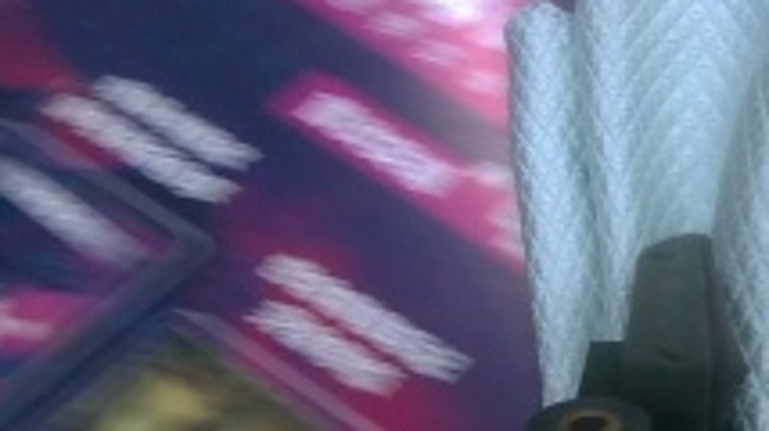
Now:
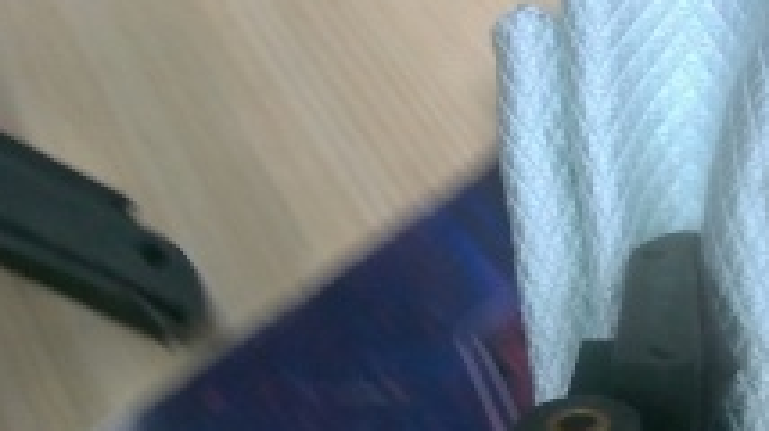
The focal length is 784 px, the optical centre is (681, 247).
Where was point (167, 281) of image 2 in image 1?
moved
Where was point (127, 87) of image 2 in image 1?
out of view
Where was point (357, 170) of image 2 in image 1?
out of view
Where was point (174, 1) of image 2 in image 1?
out of view
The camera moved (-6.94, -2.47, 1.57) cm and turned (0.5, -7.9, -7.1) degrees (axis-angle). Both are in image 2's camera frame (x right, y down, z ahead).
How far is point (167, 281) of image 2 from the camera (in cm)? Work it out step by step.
In image 1: it moved, so can't triangulate
Depth by eye: about 11.0 cm
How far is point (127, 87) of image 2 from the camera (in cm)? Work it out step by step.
In image 1: out of view, so can't triangulate
Depth by eye: about 15.0 cm
